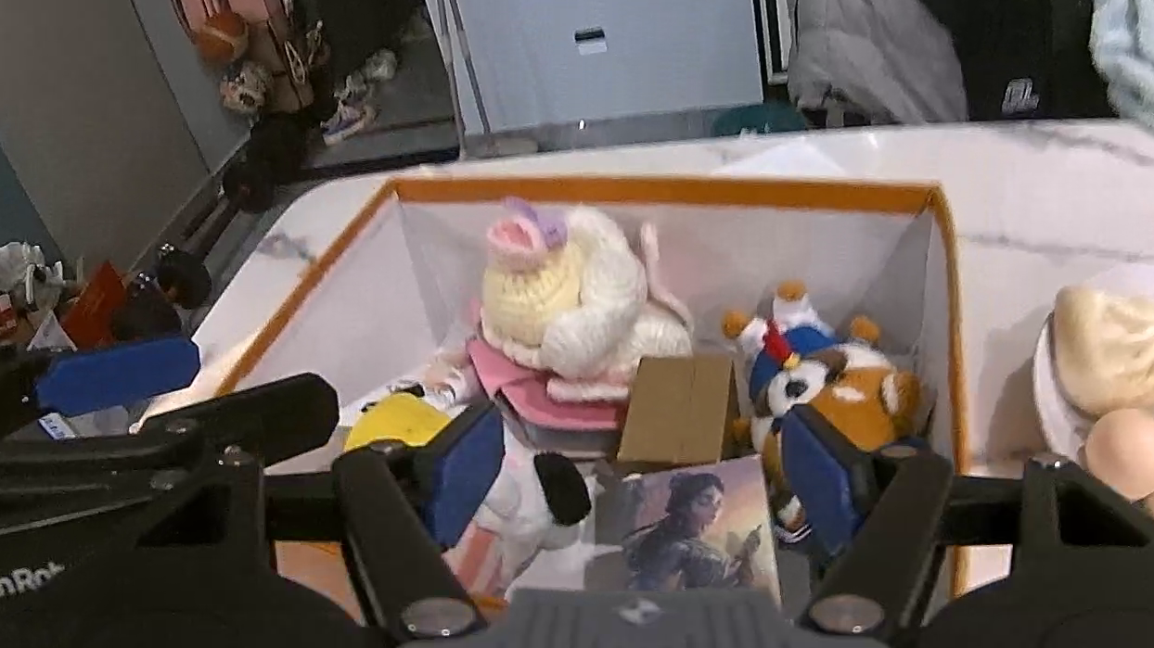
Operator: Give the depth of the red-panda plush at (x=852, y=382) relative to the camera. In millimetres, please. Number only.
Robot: 261
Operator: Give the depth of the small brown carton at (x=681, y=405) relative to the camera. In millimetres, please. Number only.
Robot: 294
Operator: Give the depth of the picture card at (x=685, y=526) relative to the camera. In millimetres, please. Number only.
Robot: 246
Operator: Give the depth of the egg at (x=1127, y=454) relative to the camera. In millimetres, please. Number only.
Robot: 240
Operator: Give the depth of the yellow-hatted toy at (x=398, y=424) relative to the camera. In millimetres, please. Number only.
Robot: 262
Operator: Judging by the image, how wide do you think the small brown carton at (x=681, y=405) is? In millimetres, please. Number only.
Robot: 49
